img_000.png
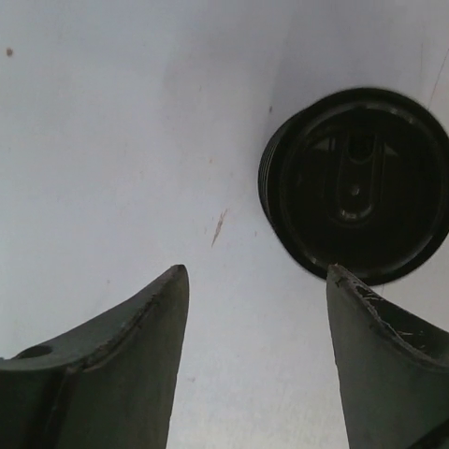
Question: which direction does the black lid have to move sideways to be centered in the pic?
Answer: Left.

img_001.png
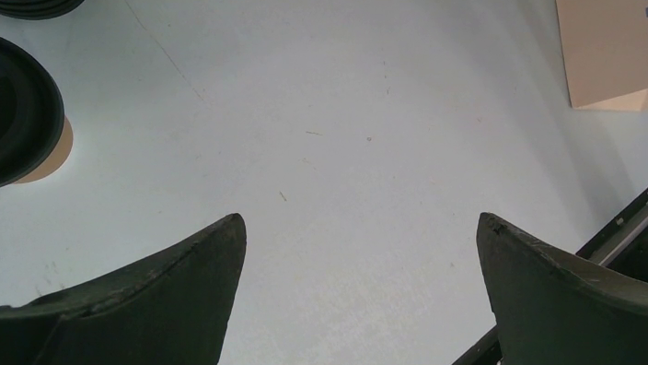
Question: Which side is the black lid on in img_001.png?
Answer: Left.

